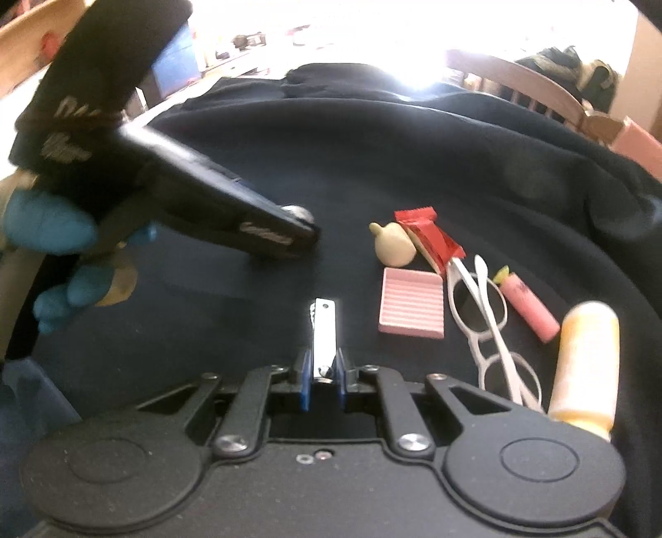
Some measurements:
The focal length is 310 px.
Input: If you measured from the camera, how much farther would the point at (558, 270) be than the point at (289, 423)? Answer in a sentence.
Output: That's about 3.5 centimetres.
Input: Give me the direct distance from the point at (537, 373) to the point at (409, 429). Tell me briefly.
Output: 14.4 centimetres or so.
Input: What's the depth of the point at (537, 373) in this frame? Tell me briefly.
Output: 15.0 centimetres, roughly.
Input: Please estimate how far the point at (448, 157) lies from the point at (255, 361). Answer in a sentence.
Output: They're about 21.7 centimetres apart.
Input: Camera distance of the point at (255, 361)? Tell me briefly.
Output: 17.0 centimetres, roughly.
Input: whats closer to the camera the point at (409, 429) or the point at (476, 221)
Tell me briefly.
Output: the point at (409, 429)
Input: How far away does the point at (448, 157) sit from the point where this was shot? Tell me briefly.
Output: 23.0 centimetres from the camera.
